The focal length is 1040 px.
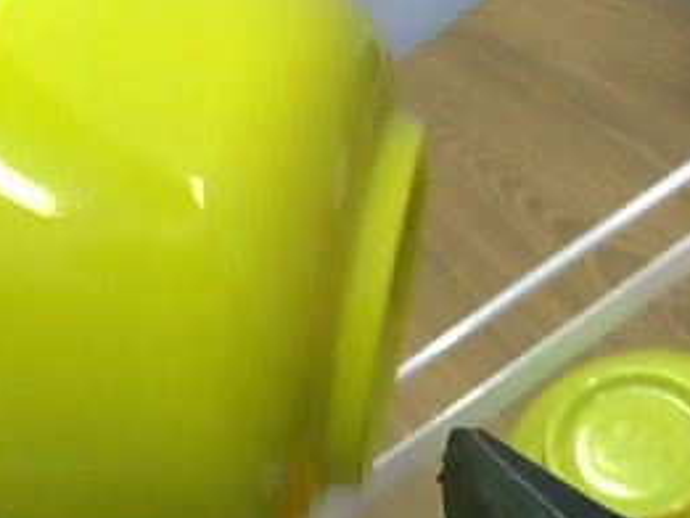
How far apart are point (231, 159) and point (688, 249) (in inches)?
10.69

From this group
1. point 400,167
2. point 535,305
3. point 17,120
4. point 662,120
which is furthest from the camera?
point 662,120

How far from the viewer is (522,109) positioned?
2.077 ft

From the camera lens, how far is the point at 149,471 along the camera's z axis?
12.4 centimetres

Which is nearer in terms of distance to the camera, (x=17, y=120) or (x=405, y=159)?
(x=17, y=120)

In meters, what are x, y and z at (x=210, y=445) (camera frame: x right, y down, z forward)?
(-0.016, 0.022, 0.123)

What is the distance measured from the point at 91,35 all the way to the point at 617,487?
0.237 m

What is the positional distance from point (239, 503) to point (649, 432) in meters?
0.220

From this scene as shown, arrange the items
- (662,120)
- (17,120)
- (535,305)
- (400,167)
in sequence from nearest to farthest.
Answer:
(17,120), (400,167), (535,305), (662,120)

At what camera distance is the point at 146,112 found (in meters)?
0.122

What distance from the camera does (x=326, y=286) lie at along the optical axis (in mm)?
131

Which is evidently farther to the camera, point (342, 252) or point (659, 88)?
point (659, 88)

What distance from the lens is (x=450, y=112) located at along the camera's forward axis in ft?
2.179

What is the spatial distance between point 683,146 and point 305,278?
46.5 cm

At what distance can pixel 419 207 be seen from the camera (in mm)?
154

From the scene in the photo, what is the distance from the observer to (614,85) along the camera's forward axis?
24.06 inches

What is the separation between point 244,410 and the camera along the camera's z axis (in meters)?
0.123

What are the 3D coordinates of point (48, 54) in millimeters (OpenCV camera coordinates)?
(-36, -25, 123)

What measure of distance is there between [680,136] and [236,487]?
0.480 meters

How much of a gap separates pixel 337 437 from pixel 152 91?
5.1 cm

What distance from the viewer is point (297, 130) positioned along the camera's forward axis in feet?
0.424

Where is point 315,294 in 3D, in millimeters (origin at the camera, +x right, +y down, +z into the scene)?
(-4, 4, 128)

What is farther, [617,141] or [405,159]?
[617,141]
